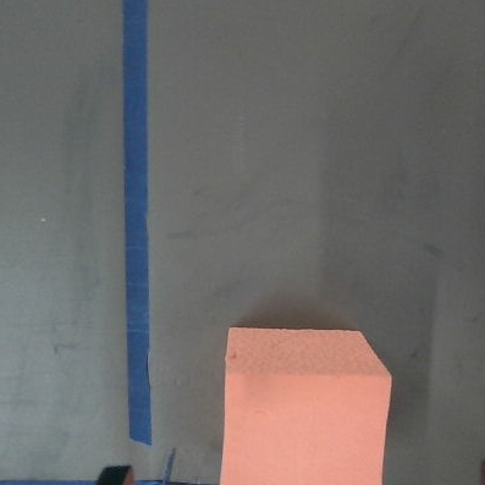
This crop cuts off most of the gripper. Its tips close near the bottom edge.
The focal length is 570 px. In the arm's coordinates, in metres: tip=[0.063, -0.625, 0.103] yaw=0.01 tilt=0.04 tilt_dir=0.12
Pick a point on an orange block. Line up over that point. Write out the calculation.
Orange block: at (306, 409)
Where the gripper would land: (293, 429)
Offset right in the image ≈ 0.005 m
Offset up in the image ≈ 0.007 m
Image right, in the arm's axes = (cos(yaw), sin(yaw)) = (cos(0.01), sin(0.01)) = (1.000, 0.010)
Image up, in the arm's axes = (-sin(yaw), cos(yaw)) = (-0.010, 1.000)
Move = offset right × image right + offset up × image up = 0.005 × (1.000, 0.010) + 0.007 × (-0.010, 1.000) = (0.005, 0.007) m
Target = tip + move = (0.063, -0.625) + (0.005, 0.007) = (0.068, -0.618) m
Length of the move = √(0.005² + 0.007²) = 0.009 m
Already lined up (within 0.02 m)? 0.009 < 0.02, so yes
